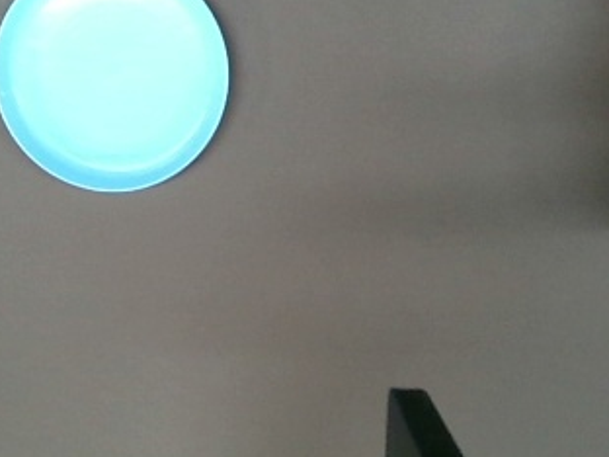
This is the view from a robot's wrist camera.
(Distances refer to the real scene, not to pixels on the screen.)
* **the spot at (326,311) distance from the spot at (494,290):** 0.138 m
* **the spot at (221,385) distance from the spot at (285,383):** 0.055 m
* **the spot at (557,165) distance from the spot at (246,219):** 0.249 m
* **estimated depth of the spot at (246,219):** 0.622 m
